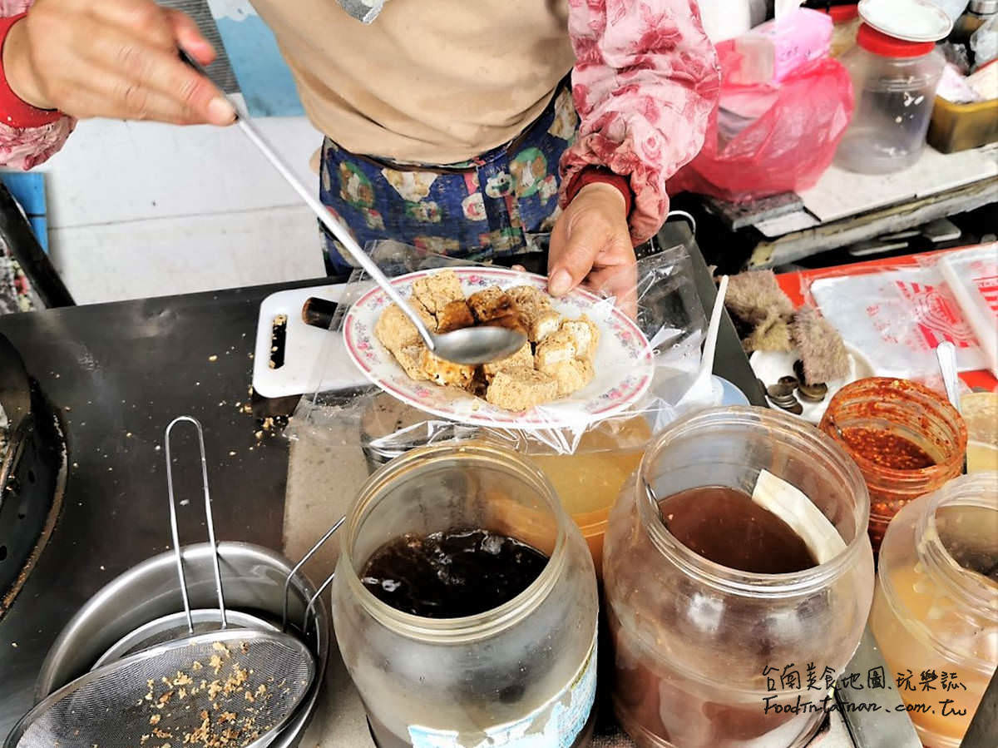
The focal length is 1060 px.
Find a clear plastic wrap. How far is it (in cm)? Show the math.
Location: (548, 443)
Endpoints: (290, 422), (715, 394)
Size in pixels = sqrt((715 - 290)^2 + (422 - 394)^2) = 426 px
Real size: about 31.7 cm
Depth = focal length * real size / size in pixels = 1060 * 31.7 / 426 = 78.9 cm
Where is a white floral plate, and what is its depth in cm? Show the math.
Location: (466, 408)
Endpoints: (343, 339), (652, 373)
Size in pixels = sqrt((652 - 343)^2 + (373 - 339)^2) = 311 px
Real size: about 23.7 cm
Depth = focal length * real size / size in pixels = 1060 * 23.7 / 311 = 80.8 cm
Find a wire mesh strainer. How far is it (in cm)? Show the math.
Location: (178, 695)
Endpoints: (13, 731), (313, 668)
Size in pixels = sqrt((313 - 13)^2 + (731 - 668)^2) = 307 px
Real size: about 18.7 cm
Depth = focal length * real size / size in pixels = 1060 * 18.7 / 307 = 64.6 cm
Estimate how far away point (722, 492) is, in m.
0.607
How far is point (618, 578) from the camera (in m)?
0.579
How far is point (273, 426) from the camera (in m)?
0.864
